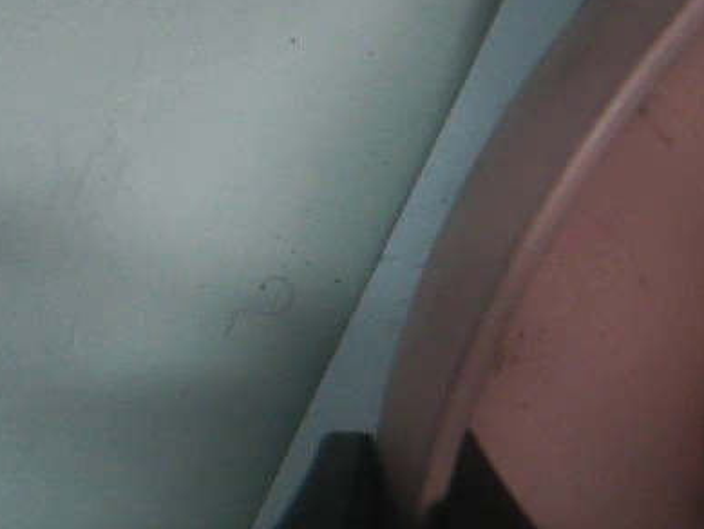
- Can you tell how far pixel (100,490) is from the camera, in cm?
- 19.1 cm.
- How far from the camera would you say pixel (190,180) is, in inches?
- 7.1 in.
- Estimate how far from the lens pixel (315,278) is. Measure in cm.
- 20.0 cm.
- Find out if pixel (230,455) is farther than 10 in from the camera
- No.
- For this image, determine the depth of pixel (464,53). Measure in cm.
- 19.9 cm.
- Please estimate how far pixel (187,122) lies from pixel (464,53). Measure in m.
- 0.064 m.
